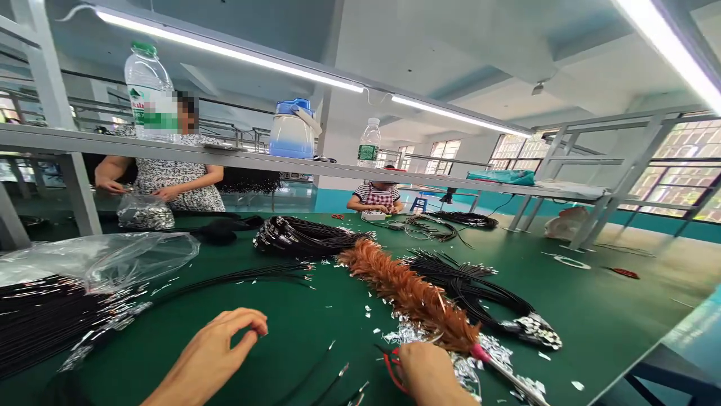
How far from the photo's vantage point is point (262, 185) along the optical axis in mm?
1859

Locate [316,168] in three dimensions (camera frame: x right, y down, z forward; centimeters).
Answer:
(-9.9, -11.5, 44.8)

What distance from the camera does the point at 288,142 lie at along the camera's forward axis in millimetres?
465

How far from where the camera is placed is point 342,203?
2.578m

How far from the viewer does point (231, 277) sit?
1.712ft

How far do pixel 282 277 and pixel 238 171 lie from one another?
5.014 feet

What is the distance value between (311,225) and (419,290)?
57.4cm

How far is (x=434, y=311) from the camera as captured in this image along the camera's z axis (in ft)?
1.367

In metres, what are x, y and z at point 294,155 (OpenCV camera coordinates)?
(-0.167, -0.169, 0.479)

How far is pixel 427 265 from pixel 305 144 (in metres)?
0.706

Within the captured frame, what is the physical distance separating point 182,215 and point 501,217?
9.414ft

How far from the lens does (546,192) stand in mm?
826

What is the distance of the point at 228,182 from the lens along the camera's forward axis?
175.6 centimetres

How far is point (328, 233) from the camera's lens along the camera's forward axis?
2.871 ft

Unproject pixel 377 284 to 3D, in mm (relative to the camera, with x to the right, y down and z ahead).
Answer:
(63, 318, 515)

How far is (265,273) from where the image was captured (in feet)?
1.805
